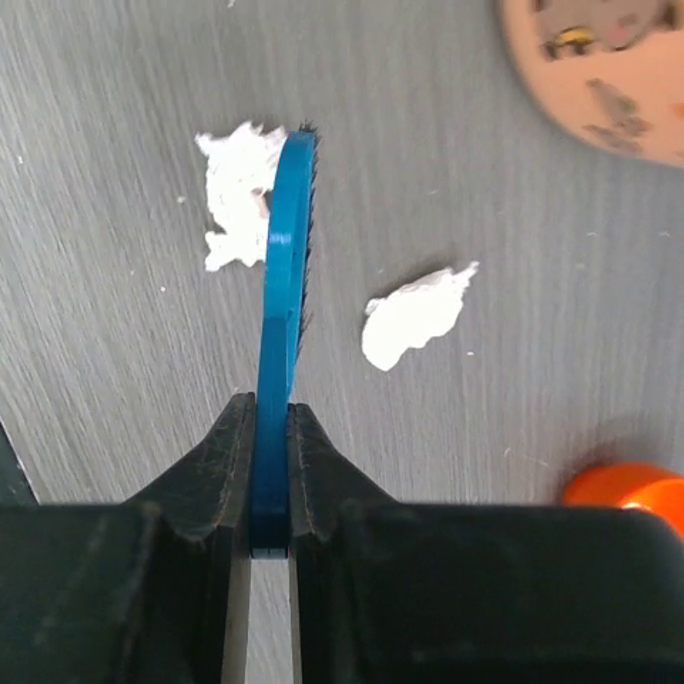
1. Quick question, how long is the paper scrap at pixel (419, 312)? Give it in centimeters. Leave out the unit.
8.3
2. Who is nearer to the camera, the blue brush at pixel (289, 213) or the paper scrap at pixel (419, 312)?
blue brush
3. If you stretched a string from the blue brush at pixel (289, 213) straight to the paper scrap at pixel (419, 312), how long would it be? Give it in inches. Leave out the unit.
8.4
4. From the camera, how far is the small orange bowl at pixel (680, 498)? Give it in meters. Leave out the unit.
0.408
